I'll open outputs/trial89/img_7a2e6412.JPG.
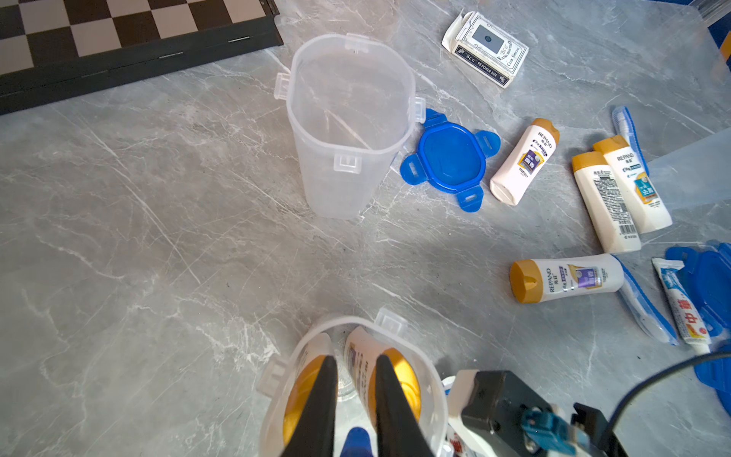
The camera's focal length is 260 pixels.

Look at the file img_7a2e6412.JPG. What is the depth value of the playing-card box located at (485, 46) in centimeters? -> 34.3
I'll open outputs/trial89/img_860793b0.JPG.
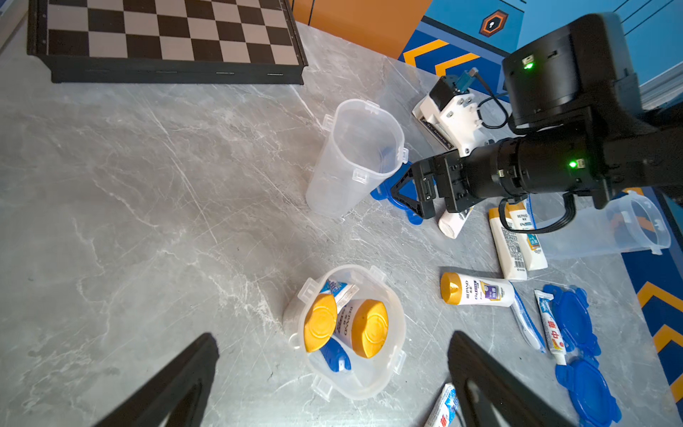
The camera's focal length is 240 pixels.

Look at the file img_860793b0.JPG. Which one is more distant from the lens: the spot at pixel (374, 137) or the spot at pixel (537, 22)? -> spot at pixel (537, 22)
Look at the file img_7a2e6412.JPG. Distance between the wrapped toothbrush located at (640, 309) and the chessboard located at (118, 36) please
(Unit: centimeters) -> 61.0
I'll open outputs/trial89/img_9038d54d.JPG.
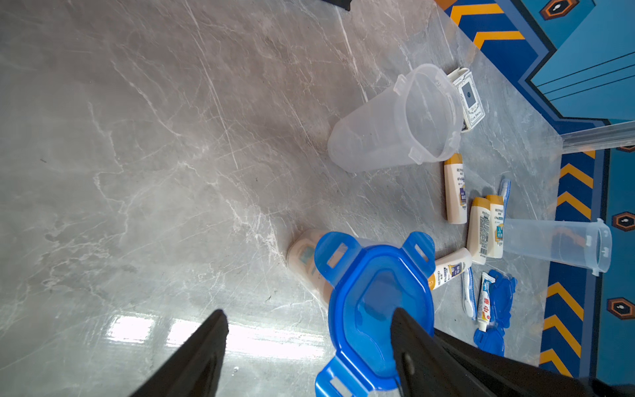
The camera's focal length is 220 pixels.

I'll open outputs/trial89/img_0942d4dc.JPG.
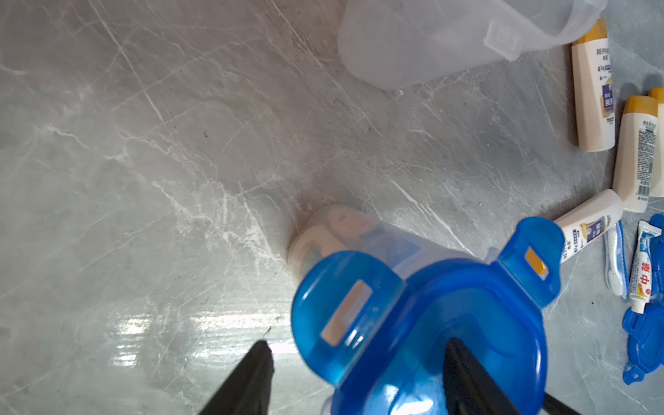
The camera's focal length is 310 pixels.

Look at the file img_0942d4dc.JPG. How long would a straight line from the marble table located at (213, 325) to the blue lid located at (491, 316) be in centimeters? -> 18.6
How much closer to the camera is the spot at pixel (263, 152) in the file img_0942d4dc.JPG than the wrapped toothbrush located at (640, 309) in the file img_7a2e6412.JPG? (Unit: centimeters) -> 7.1
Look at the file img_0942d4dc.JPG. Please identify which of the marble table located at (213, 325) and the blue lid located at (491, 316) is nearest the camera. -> blue lid
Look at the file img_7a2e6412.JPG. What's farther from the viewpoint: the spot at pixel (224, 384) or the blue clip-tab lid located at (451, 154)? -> blue clip-tab lid located at (451, 154)
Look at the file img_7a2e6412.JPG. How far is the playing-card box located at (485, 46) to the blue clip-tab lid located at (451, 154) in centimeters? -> 16.0
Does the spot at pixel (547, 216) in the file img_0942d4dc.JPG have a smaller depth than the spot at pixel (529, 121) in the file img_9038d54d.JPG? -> Yep.
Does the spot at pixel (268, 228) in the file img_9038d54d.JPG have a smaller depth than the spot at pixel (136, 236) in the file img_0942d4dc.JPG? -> Nope.
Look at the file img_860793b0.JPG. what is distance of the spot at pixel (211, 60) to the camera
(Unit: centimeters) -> 32.0
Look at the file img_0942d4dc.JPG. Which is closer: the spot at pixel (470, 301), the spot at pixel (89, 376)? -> spot at pixel (470, 301)
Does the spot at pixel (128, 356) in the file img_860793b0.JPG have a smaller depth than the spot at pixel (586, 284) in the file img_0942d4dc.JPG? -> Yep.
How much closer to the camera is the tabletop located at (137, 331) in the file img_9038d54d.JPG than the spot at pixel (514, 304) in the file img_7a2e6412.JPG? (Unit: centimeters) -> 6.1
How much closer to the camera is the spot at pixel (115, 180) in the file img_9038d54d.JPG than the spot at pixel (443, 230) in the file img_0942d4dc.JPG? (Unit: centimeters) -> 6.0
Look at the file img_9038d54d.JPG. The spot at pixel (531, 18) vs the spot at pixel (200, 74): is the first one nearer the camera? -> Nope.
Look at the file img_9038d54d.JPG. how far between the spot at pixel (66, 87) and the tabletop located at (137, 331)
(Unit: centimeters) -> 22.1
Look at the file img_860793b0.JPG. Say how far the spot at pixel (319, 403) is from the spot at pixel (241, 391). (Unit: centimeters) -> 8.5
